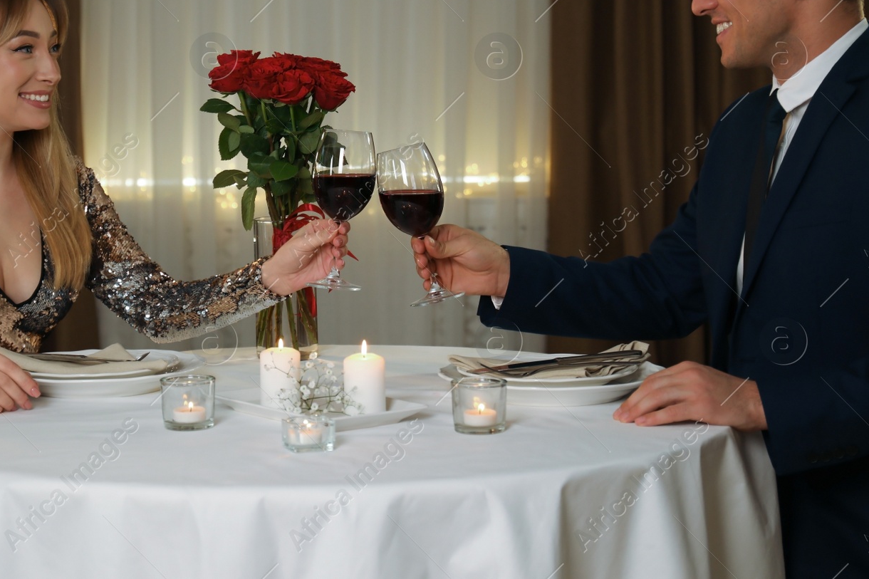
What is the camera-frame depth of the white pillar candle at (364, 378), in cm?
134.2
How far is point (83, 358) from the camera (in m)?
1.59
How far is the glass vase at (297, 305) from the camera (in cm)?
185.9
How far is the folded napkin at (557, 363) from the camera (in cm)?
143.6
